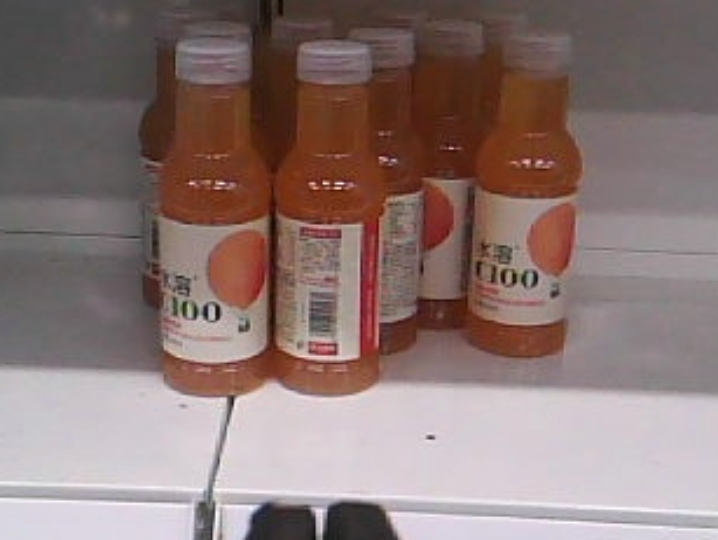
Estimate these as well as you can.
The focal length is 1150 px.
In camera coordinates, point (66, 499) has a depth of 22 inches.
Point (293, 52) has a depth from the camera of 26 inches.
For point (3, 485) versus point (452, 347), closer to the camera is point (3, 485).
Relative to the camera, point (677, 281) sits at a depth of 34 inches.
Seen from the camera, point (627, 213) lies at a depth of 34 inches.
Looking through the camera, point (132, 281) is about 32 inches away.
